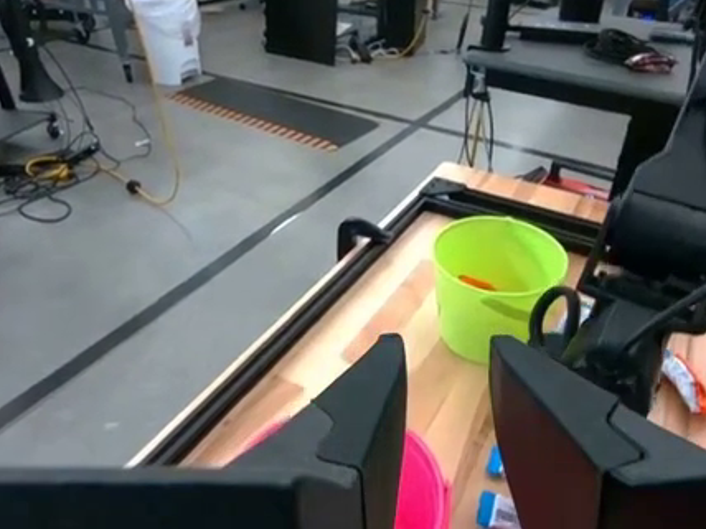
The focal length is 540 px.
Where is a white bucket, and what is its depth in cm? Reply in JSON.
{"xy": [162, 4], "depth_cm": 351.0}
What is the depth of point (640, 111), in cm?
96.6
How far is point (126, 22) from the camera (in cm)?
390.9
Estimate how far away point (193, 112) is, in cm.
346.1
